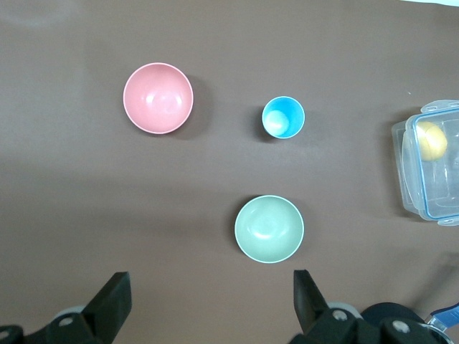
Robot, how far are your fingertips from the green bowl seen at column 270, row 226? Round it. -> That's about 0.43 m.
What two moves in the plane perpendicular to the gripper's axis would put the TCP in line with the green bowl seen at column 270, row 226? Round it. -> Move the gripper 0.10 m to the right and 0.10 m down.
